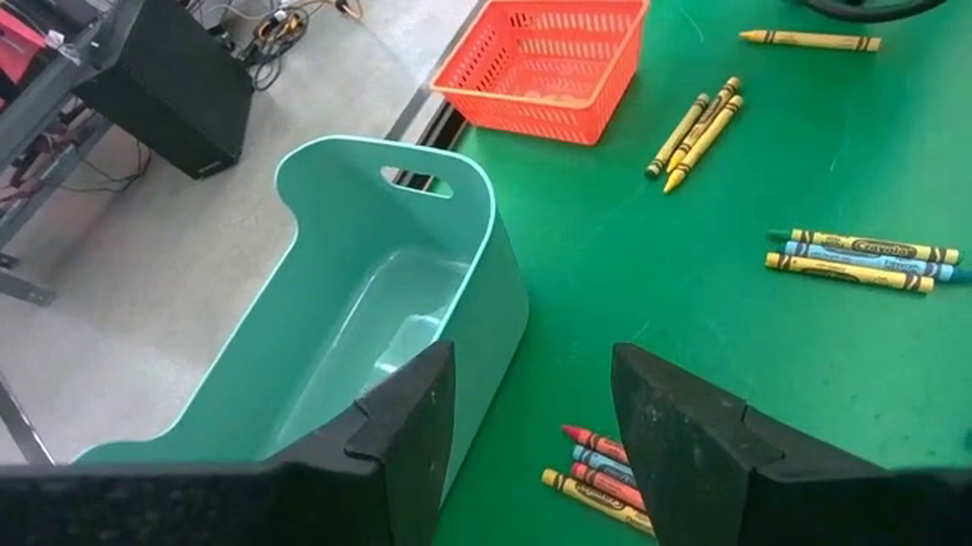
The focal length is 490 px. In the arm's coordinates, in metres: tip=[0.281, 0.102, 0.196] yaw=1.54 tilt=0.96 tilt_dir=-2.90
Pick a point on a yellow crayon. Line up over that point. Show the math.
Yellow crayon: at (565, 484)
Where the gripper would land: (641, 495)
Offset right in the image ≈ -0.040 m
Offset up in the image ≈ 0.007 m
Image right, in the arm's axes = (cos(yaw), sin(yaw)) = (cos(1.54), sin(1.54)) = (0.031, 1.000)
Image up, in the arm's axes = (-sin(yaw), cos(yaw)) = (-1.000, 0.031)
Move = offset right × image right + offset up × image up = -0.040 × (0.031, 1.000) + 0.007 × (-1.000, 0.031) = (-0.008, -0.040) m
Goal = tip + move = (0.281, 0.102) + (-0.008, -0.040) = (0.273, 0.062) m
Distance to move = √((-0.008)² + (-0.040)²) = 0.041 m
Already lined up (within 0.02 m)? 0.041 ≥ 0.02, so no
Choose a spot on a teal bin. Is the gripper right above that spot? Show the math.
Teal bin: at (397, 279)
Where the gripper would land: (641, 495)
Offset right in the image ≈ -0.164 m
Offset up in the image ≈ 0.168 m
Image right, in the arm's axes = (cos(yaw), sin(yaw)) = (cos(1.54), sin(1.54)) = (0.031, 1.000)
Image up, in the arm's axes = (-sin(yaw), cos(yaw)) = (-1.000, 0.031)
Move = offset right × image right + offset up × image up = -0.164 × (0.031, 1.000) + 0.168 × (-1.000, 0.031) = (-0.173, -0.159) m
Goal = tip + move = (0.281, 0.102) + (-0.173, -0.159) = (0.108, -0.057) m
Distance to move = √((-0.173)² + (-0.159)²) = 0.235 m
Lined up (within 0.02 m)? 0.235 ≥ 0.02, so no
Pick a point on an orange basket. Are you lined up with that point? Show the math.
Orange basket: at (535, 75)
Where the gripper would land: (641, 495)
Offset right in the image ≈ -0.037 m
Offset up in the image ≈ 0.358 m
Image right, in the arm's axes = (cos(yaw), sin(yaw)) = (cos(1.54), sin(1.54)) = (0.031, 1.000)
Image up, in the arm's axes = (-sin(yaw), cos(yaw)) = (-1.000, 0.031)
Move = offset right × image right + offset up × image up = -0.037 × (0.031, 1.000) + 0.358 × (-1.000, 0.031) = (-0.359, -0.026) m
Goal = tip + move = (0.281, 0.102) + (-0.359, -0.026) = (-0.078, 0.076) m
Distance to move = √((-0.359)² + (-0.026)²) = 0.360 m
Lined up (within 0.02 m)? 0.360 ≥ 0.02, so no
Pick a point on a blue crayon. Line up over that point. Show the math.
Blue crayon: at (943, 272)
Where the gripper would land: (641, 495)
Offset right in the image ≈ 0.173 m
Offset up in the image ≈ 0.098 m
Image right, in the arm's axes = (cos(yaw), sin(yaw)) = (cos(1.54), sin(1.54)) = (0.031, 1.000)
Image up, in the arm's axes = (-sin(yaw), cos(yaw)) = (-1.000, 0.031)
Move = offset right × image right + offset up × image up = 0.173 × (0.031, 1.000) + 0.098 × (-1.000, 0.031) = (-0.093, 0.176) m
Goal = tip + move = (0.281, 0.102) + (-0.093, 0.176) = (0.188, 0.278) m
Distance to move = √((-0.093)² + 0.176²) = 0.199 m
Already lined up (within 0.02 m)? 0.199 ≥ 0.02, so no
